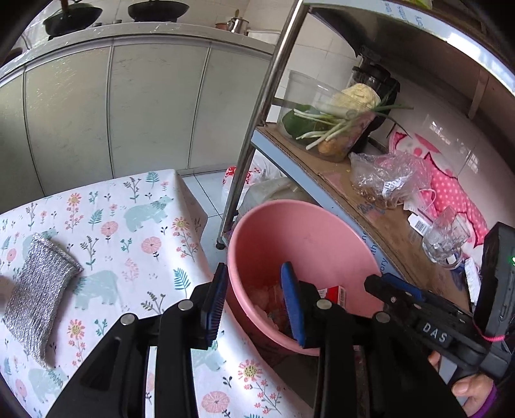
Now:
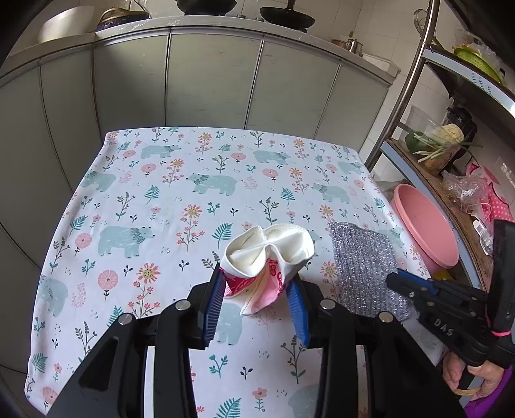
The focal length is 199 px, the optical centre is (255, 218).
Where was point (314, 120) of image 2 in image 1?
[188, 120]
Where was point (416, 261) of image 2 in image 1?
[252, 391]
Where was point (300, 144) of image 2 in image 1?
[75, 200]
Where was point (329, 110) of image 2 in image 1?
[204, 105]
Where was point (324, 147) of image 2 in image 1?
[111, 190]
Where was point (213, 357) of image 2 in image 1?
out of view
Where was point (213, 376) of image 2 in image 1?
out of view
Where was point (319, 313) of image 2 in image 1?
on the gripper
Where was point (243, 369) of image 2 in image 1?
out of view
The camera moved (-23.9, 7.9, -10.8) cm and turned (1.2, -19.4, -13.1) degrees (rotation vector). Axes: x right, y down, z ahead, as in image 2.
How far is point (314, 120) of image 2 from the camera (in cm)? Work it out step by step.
Same point in image 1: (188, 120)
Lens distortion: too large to triangulate
Depth: about 94.0 cm
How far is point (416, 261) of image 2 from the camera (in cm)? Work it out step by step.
Same point in image 1: (252, 391)
Lens distortion: too large to triangulate
Depth: about 22.2 cm
